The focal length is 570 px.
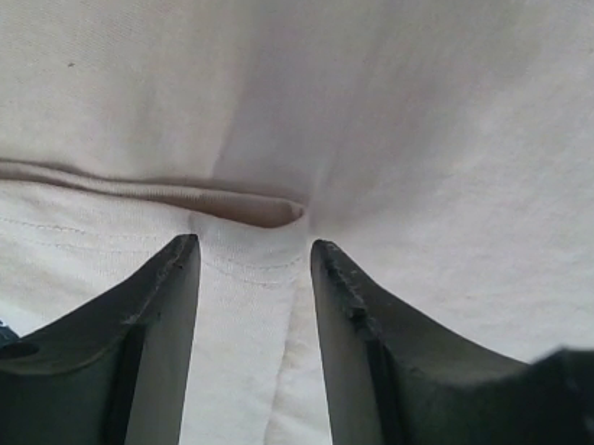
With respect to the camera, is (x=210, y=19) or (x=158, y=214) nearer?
(x=210, y=19)

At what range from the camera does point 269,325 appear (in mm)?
192

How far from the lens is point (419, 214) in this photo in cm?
15.4

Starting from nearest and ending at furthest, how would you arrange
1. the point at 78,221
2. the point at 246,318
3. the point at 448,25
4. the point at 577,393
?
the point at 577,393 → the point at 448,25 → the point at 78,221 → the point at 246,318

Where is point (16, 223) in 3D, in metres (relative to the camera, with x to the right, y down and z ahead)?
(-0.087, 0.000, 0.169)

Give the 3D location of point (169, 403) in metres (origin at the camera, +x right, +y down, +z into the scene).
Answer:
(-0.024, 0.035, 0.109)

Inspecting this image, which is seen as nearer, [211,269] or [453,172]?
[453,172]

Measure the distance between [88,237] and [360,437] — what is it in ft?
0.382

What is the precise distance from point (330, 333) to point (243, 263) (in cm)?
5.8

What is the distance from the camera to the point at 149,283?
0.353 ft

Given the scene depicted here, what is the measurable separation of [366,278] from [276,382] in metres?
0.110

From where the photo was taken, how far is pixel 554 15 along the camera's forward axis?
11.6 cm

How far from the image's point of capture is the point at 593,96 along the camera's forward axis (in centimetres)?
12.7

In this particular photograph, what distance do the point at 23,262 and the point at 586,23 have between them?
0.172 m

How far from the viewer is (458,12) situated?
4.60 inches

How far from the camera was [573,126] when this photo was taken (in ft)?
0.434

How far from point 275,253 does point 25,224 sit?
7.8 centimetres

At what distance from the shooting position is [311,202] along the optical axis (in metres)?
0.155

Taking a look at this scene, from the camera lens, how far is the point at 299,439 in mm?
240

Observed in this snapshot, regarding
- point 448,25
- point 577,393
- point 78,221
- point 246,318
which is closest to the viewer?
point 577,393

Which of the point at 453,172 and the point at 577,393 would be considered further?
the point at 453,172

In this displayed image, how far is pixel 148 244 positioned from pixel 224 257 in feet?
0.079

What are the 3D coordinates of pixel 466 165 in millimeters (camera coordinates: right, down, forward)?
(42, -14, 142)
